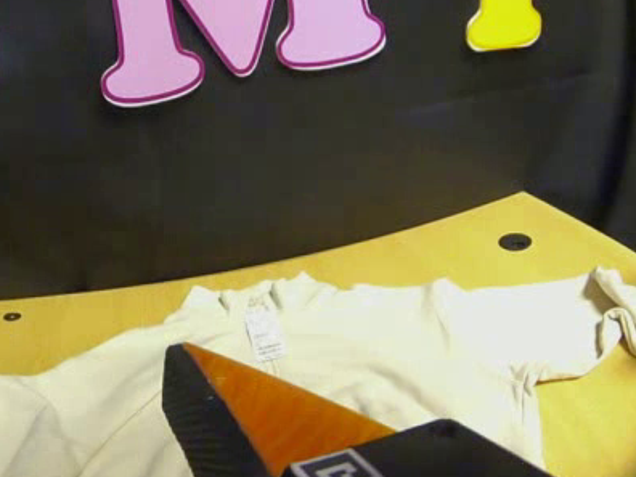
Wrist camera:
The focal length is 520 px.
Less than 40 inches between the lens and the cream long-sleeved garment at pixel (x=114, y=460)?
yes
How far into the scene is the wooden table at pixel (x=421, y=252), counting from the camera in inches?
31.5
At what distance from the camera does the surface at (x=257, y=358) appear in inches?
22.8
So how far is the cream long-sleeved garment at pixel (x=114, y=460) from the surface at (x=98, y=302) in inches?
13.9
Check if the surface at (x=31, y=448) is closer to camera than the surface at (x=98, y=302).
yes
